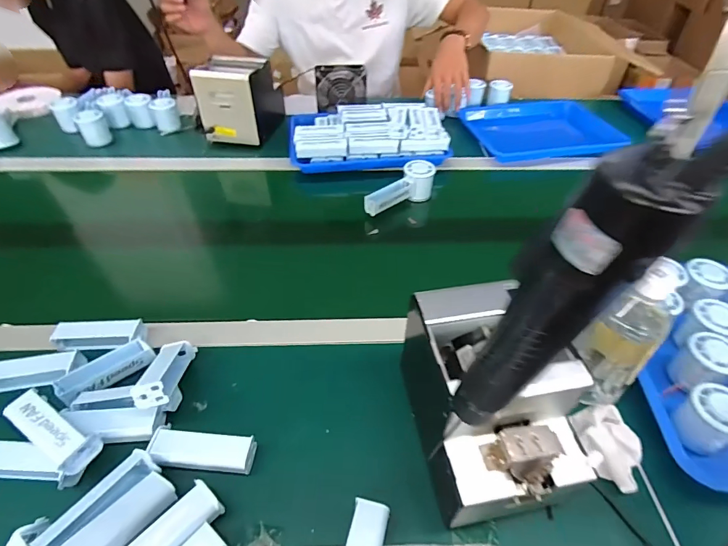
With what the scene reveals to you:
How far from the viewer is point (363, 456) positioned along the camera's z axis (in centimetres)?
42.5

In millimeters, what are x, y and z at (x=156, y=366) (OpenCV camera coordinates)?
(-232, 106, 453)

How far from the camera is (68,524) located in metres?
0.349

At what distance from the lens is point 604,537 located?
368 millimetres

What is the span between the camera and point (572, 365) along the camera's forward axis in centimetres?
33.2

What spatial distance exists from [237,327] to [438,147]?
21.11 inches

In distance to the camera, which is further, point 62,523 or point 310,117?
point 310,117

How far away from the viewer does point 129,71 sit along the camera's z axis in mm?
1257

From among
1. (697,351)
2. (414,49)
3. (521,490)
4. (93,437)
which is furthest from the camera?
(414,49)

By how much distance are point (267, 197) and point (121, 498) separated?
753 mm

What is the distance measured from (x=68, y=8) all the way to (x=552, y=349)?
4.961 ft

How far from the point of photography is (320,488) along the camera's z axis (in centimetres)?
40.5

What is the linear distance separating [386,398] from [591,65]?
1135 mm

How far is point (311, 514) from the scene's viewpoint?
388 millimetres

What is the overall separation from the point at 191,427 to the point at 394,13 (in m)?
1.155

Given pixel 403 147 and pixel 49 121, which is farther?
pixel 49 121

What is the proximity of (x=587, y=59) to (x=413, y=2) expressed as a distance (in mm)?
495

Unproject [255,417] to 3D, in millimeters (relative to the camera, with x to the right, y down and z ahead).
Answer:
(-127, 170, 469)

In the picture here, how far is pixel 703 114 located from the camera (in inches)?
32.31

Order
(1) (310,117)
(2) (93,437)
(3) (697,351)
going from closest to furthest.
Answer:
(2) (93,437)
(3) (697,351)
(1) (310,117)

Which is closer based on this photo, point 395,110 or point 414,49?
point 395,110

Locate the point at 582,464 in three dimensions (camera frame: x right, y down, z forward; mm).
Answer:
(191, 168, 339)

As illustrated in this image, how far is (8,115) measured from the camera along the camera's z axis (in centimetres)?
92.8
